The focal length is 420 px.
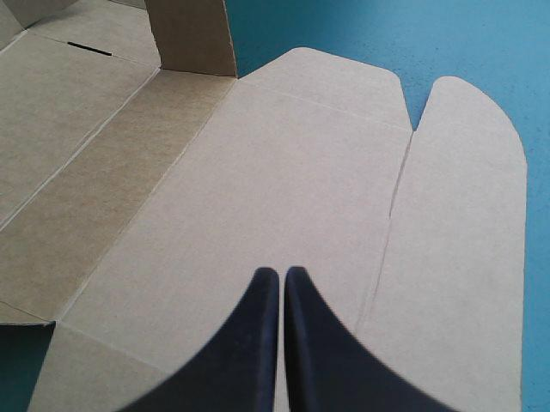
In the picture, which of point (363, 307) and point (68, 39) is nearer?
point (363, 307)

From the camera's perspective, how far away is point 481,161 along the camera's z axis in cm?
38.4

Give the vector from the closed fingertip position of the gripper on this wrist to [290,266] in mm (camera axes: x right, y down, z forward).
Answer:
(10, 27, 189)

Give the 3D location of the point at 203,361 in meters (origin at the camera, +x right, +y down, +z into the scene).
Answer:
(-0.012, 0.031, 0.074)

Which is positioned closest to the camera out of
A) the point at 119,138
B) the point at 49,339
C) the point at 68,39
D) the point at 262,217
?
the point at 49,339

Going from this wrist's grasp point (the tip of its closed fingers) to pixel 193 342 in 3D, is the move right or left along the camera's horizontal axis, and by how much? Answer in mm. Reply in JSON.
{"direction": "left", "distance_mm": 53}

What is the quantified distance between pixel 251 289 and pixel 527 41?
553 millimetres

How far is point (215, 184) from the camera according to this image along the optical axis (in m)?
0.359

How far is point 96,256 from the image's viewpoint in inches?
12.31

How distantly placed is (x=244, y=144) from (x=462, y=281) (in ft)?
0.696

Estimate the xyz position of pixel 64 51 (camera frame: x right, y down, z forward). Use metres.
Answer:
(-0.234, -0.150, 0.478)

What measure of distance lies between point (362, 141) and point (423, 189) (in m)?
0.072

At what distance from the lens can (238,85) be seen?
0.447 m

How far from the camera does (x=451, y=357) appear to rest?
0.898ft

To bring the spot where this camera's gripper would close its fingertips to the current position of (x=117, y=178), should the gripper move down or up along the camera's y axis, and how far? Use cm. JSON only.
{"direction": "up", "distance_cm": 3.8}

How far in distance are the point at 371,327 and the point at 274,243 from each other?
9.1 cm

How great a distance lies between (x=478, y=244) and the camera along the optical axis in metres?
0.328

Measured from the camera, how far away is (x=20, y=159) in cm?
37.2

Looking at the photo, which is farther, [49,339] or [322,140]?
[322,140]

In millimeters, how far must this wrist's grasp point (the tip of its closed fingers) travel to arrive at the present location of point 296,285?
19

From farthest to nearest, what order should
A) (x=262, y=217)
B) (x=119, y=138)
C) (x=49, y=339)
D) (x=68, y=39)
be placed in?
(x=68, y=39) > (x=119, y=138) > (x=262, y=217) > (x=49, y=339)

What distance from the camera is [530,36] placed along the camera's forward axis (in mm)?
523

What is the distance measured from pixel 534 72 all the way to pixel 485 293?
0.982ft

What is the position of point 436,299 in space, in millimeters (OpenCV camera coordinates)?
(114, 80, 298)

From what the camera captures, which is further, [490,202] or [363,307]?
[490,202]

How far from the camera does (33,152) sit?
14.89 inches

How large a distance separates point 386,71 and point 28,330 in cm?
40.6
